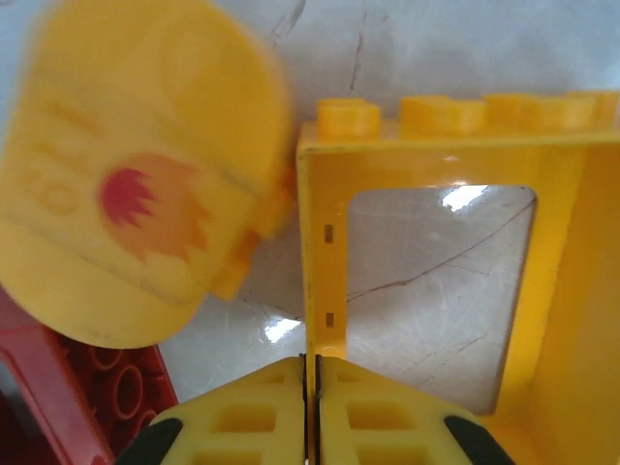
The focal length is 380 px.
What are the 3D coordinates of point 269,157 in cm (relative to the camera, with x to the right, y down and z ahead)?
(-0.6, -1.3, 6.4)

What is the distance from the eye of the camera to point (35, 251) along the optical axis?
6.3 cm

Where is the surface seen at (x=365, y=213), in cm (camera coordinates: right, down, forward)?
(1.5, -0.5, 9.2)

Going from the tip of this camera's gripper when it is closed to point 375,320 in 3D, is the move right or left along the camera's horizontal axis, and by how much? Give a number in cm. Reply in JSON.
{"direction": "right", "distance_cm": 1.8}

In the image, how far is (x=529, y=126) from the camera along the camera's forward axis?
0.06 m

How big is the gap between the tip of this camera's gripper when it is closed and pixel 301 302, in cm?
1.9

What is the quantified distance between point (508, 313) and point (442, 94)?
0.06 meters

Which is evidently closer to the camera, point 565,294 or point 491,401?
point 565,294

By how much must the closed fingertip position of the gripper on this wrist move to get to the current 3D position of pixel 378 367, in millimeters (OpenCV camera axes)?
(20, 4, 18)

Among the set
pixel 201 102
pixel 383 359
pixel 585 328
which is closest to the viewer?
pixel 201 102

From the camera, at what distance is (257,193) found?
6.4cm

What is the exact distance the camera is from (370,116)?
6.5 centimetres

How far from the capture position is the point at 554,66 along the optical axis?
0.08 metres

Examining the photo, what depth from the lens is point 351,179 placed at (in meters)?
0.09

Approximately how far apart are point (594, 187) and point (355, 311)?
6.2cm

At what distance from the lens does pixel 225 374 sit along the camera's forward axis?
11.3 centimetres

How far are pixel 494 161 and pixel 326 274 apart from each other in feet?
0.15

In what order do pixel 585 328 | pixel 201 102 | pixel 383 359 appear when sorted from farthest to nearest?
pixel 383 359 > pixel 585 328 > pixel 201 102

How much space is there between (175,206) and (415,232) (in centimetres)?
5.8

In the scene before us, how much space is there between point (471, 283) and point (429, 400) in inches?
1.62

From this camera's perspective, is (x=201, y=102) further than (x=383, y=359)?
No

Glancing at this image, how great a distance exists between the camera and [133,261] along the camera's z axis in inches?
2.50

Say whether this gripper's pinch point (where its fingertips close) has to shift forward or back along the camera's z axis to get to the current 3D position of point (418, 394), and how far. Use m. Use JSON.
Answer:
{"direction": "back", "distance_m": 0.023}

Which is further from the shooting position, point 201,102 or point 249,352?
point 249,352

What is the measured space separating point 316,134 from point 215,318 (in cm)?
6.1

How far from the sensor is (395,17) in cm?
7.6

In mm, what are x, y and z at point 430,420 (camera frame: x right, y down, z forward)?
(20, 30, 61)
